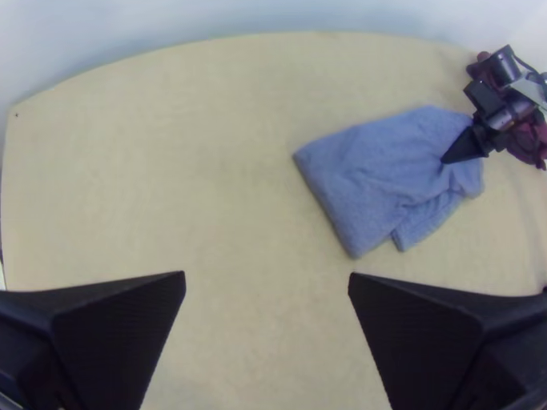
Q: what is distance of the point at x=123, y=192 to the camera
A: ~29.9 centimeters
Q: Is the point at x=217, y=119 nearer to the camera than the point at x=335, y=74, or the other way round?
A: The point at x=217, y=119
Q: Depth order question: does the point at x=295, y=315 come after the point at x=171, y=58 going away from the camera? Answer yes or no.
A: No
